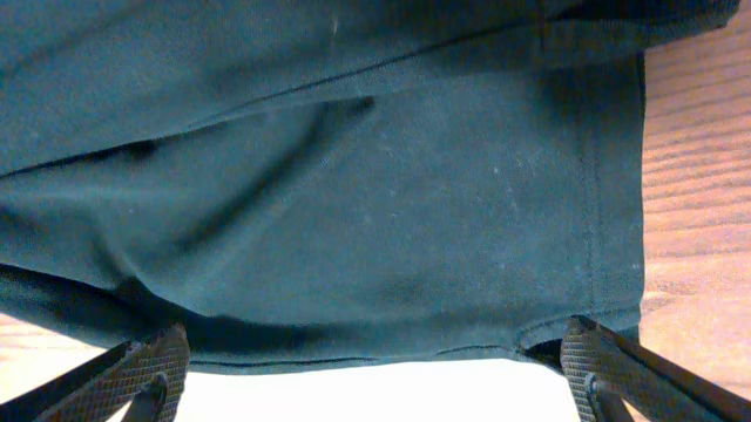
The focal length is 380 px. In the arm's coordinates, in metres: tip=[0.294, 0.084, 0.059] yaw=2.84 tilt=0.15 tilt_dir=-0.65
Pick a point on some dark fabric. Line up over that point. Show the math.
Dark fabric: at (324, 179)
Spot straight below the gripper: (397, 231)
Gap right in the picture ≈ -0.030 m
Gap up in the picture ≈ 0.021 m
Picture right, in the arm's axes = (cos(yaw), sin(yaw)) = (cos(2.84), sin(2.84)) = (-0.955, 0.297)
Picture up, in the arm's axes = (-sin(yaw), cos(yaw)) = (-0.297, -0.955)
Move = gap right × picture right + gap up × picture up = -0.030 × (-0.955, 0.297) + 0.021 × (-0.297, -0.955) = (0.022, -0.029) m
Target = tip + move = (0.294, 0.084) + (0.022, -0.029) = (0.316, 0.055) m
Length of the move = √(0.022² + (-0.029)²) = 0.036 m
Lined up before moving (within 0.02 m)? 0.036 ≥ 0.02, so no
